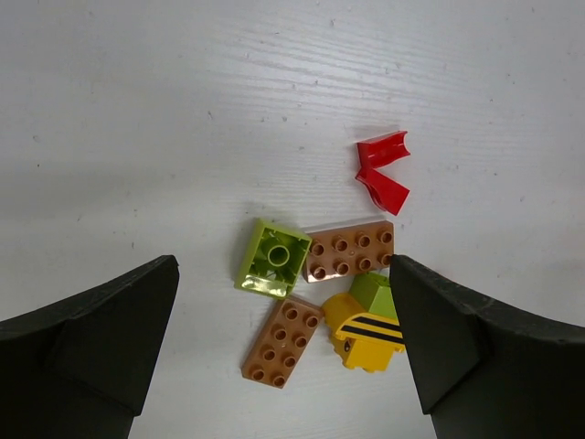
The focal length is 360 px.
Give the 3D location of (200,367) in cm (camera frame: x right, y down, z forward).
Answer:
(-6.4, 9.6, 24.0)

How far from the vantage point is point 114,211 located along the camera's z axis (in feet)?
0.664

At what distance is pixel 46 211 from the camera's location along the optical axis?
0.193 metres

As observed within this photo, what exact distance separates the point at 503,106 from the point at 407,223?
4.23 inches

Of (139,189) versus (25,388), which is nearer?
(25,388)

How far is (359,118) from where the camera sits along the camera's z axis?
8.92 inches

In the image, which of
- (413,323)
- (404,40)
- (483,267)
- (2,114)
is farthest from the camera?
(483,267)

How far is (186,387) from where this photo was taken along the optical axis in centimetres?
24.1

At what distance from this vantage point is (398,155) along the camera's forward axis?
228mm

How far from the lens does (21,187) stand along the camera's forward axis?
0.187 m

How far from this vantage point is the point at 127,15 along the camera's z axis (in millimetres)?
181

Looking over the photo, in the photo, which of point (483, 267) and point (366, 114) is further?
point (483, 267)

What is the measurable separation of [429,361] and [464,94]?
201 millimetres

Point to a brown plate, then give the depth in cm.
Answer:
(349, 250), 23.6 cm

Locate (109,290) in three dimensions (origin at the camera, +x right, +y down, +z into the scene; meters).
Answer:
(-0.054, 0.019, 0.104)

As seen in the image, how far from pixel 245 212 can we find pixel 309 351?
11.4cm

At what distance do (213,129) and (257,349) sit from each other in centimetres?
14.4

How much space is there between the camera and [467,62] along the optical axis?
0.236 metres
